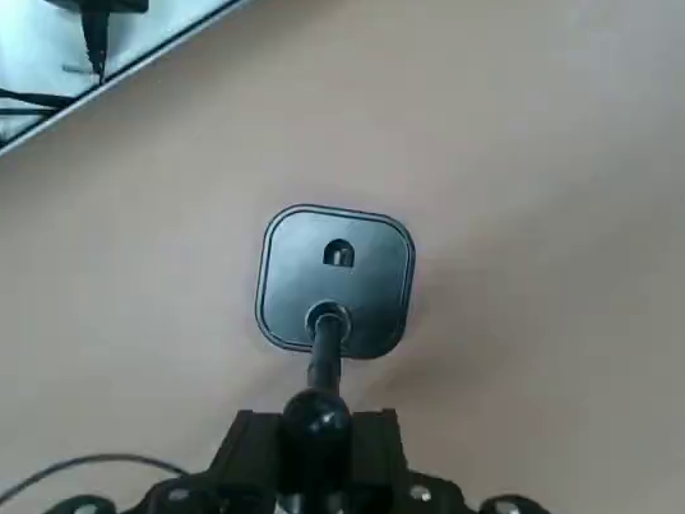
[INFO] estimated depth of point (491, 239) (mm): 424
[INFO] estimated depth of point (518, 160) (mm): 425
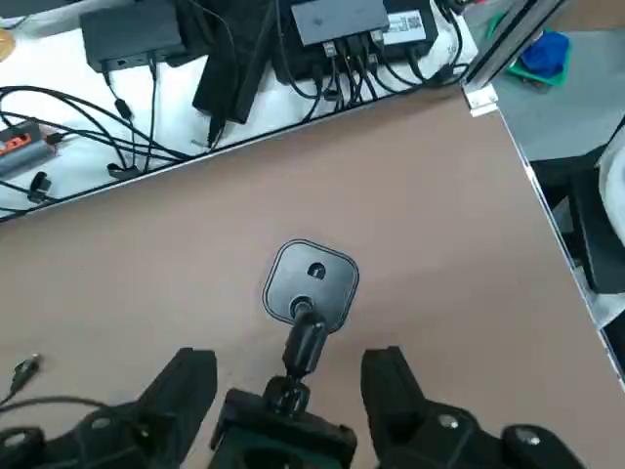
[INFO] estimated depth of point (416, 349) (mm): 556
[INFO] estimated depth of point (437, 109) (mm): 619
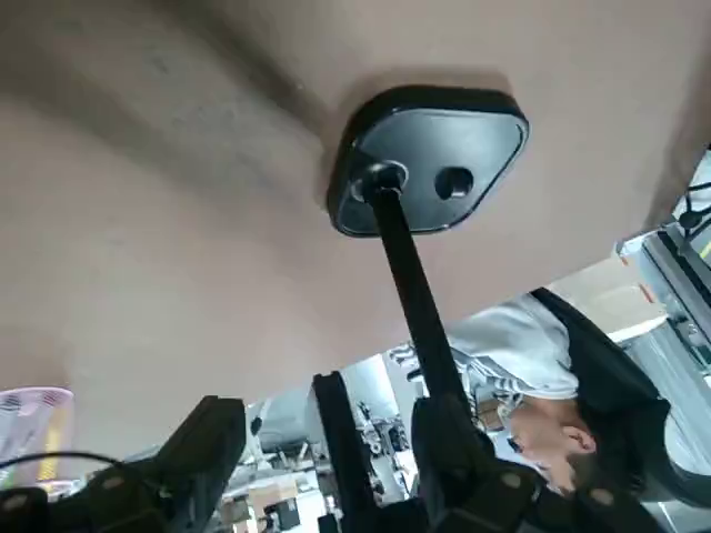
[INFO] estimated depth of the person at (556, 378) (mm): 852
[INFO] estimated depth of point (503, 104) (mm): 255
